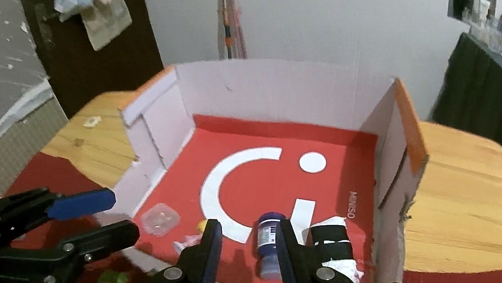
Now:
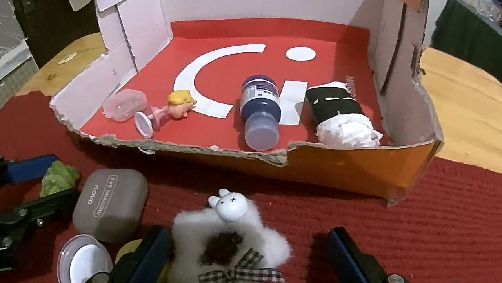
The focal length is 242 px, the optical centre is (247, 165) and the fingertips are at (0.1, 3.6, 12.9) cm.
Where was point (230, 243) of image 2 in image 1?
out of view
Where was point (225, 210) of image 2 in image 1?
out of view
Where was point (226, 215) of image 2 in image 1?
out of view
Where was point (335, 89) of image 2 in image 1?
[334, 227]
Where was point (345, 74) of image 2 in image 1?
[349, 188]
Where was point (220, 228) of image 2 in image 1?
out of view
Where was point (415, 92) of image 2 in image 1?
[396, 243]
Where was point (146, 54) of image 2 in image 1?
[172, 151]
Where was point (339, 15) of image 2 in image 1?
[350, 120]
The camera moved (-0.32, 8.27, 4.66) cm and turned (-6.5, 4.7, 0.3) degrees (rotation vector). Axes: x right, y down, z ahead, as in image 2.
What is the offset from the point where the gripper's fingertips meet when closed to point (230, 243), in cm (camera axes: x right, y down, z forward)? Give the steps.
Same point in image 1: out of view, so can't triangulate
Depth ≈ 11.4 cm
Right of the camera = (x − centre x) × depth / focal length = (230 − 247) × 11.4 / 242 = -0.8 cm
Down from the camera = (y − centre y) × depth / focal length = (243 − 165) × 11.4 / 242 = 3.7 cm
From the fingertips = (right, down, depth) − fingertips = (-0.8, 3.7, 11.4) − (0.1, 3.6, 12.9) = (-0.9, 0.1, -1.5) cm
Would closing now pinch that exact spot? yes
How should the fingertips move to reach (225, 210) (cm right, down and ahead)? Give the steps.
Same point in image 1: out of view, so can't triangulate
Depth ≈ 11.7 cm
Right of the camera = (x − centre x) × depth / focal length = (225 − 247) × 11.7 / 242 = -1.1 cm
Down from the camera = (y − centre y) × depth / focal length = (210 − 165) × 11.7 / 242 = 2.2 cm
From the fingertips = (right, down, depth) − fingertips = (-1.1, 2.2, 11.7) − (0.1, 3.6, 12.9) = (-1.2, -1.4, -1.2) cm
Would closing now pinch that exact spot? maybe
